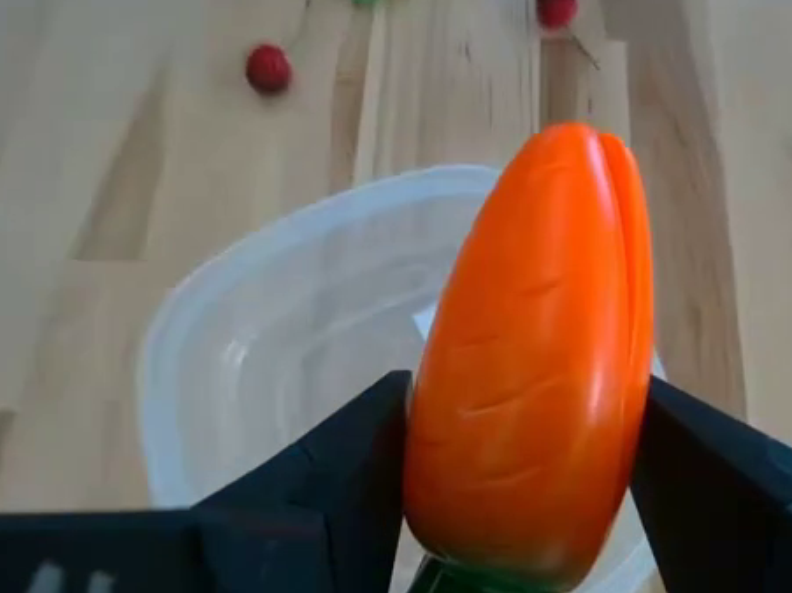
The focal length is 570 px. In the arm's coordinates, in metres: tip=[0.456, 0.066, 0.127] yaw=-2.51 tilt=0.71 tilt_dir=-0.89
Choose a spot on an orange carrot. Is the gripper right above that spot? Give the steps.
Orange carrot: at (536, 358)
Where the gripper would land: (520, 394)
Error right in the image ≈ 0.001 m
Error up in the image ≈ 0.001 m
Image right, in the arm's axes = (cos(yaw), sin(yaw)) = (cos(-2.51), sin(-2.51)) = (-0.807, -0.590)
Image up, in the arm's axes = (-sin(yaw), cos(yaw)) = (0.590, -0.807)
Move = error right * image right + error up * image up = 0.001 * (-0.807, -0.590) + 0.001 * (0.590, -0.807) = (0.000, -0.001) m
Goal = tip + move = (0.456, 0.066) + (0.000, -0.001) = (0.456, 0.065) m
Distance to move = sqrt(0.000^2 + (-0.001)^2) = 0.001 m
Lined up (within 0.02 m)? 0.001 < 0.02, so yes
